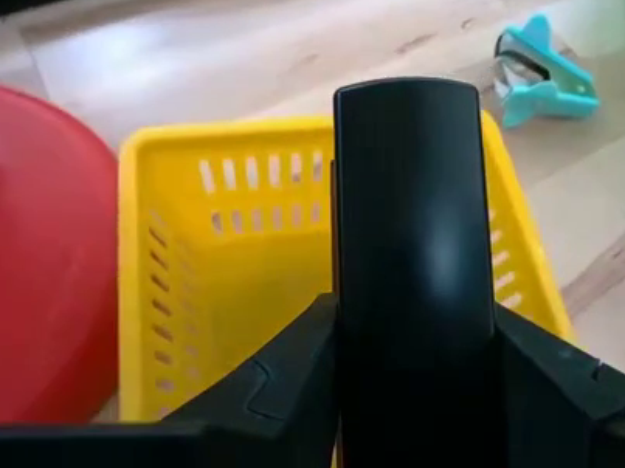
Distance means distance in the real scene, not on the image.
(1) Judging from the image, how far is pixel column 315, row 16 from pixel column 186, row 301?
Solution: 15.6 cm.
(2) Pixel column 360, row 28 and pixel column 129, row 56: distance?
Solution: 10.6 cm.
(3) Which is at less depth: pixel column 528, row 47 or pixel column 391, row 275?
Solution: Pixel column 391, row 275.
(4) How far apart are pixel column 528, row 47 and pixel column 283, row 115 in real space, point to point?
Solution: 12.3 cm.
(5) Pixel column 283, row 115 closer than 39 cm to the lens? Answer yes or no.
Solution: Yes.
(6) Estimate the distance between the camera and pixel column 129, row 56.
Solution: 22.3 cm.
